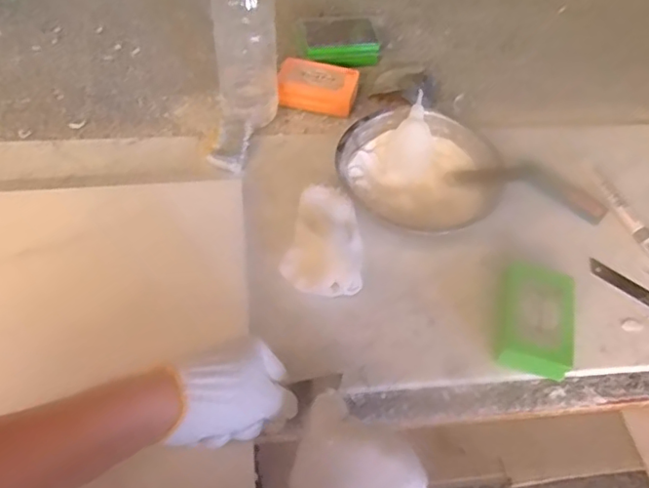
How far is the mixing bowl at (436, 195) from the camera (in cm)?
58.3
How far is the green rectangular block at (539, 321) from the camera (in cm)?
50.2
